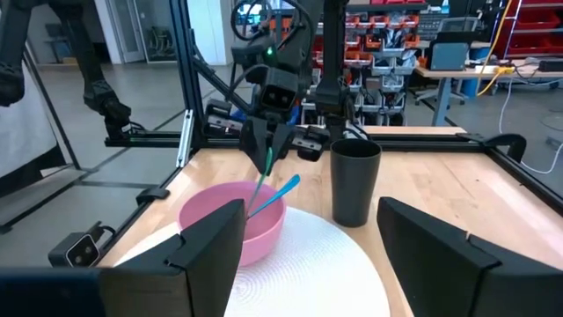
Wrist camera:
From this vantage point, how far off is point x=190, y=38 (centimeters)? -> About 65.6 centimeters
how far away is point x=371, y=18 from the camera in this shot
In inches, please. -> About 78.8 inches
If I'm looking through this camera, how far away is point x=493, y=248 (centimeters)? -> About 6.5 centimeters
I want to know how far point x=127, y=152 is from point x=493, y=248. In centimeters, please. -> About 317.7 centimeters
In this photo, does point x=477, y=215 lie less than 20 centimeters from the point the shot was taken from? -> No
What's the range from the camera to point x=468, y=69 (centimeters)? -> About 206.6 centimeters
